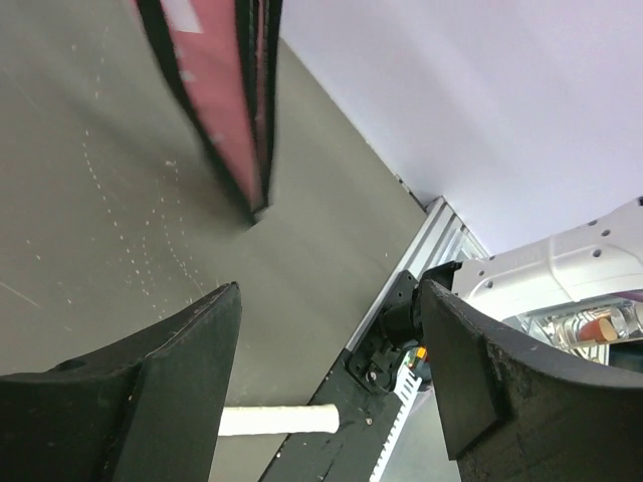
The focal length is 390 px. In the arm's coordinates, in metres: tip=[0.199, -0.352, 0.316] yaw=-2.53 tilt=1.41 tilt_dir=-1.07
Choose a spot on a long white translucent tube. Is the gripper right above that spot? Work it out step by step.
Long white translucent tube: at (239, 421)
Spot straight below the gripper: (153, 388)
Gap right in the picture ≈ 0.081 m
Gap up in the picture ≈ -0.025 m
Picture right, in the arm's axes = (cos(yaw), sin(yaw)) = (cos(-2.53), sin(-2.53)) = (-0.819, -0.574)
Picture up, in the arm's axes = (-sin(yaw), cos(yaw)) = (0.574, -0.819)
Move = gap right · picture right + gap up · picture up = 0.081 · (-0.819, -0.574) + (-0.025) · (0.574, -0.819) = (-0.081, -0.026) m
Goal = tip + move = (0.199, -0.352) + (-0.081, -0.026) = (0.118, -0.378) m
Length of the move = √((-0.081)² + (-0.026)²) = 0.085 m
Lined up (within 0.02 m)? 0.085 ≥ 0.02, so no
